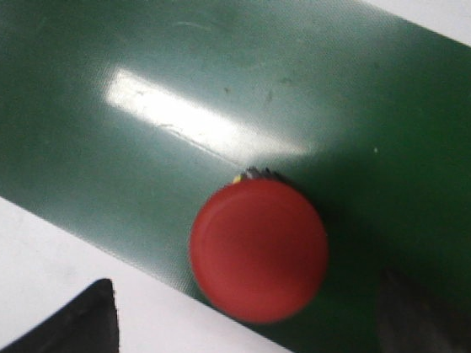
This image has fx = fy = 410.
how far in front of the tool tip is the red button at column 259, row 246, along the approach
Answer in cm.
1.7cm.
